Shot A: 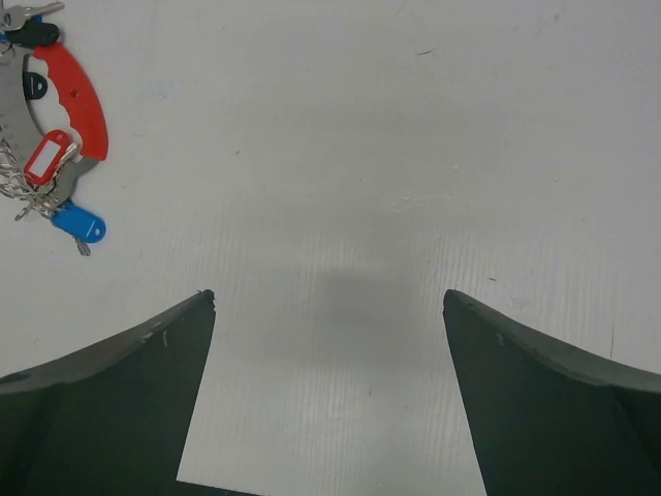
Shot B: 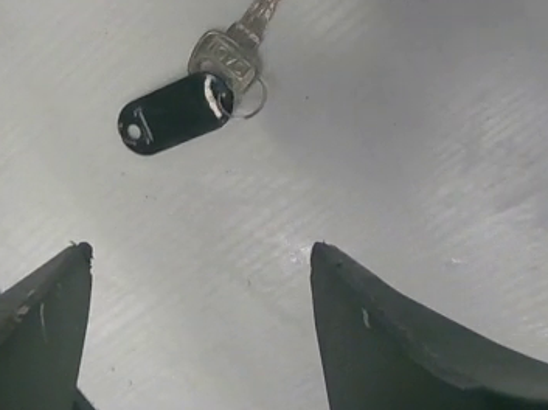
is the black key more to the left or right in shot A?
left
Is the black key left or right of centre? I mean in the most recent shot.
left
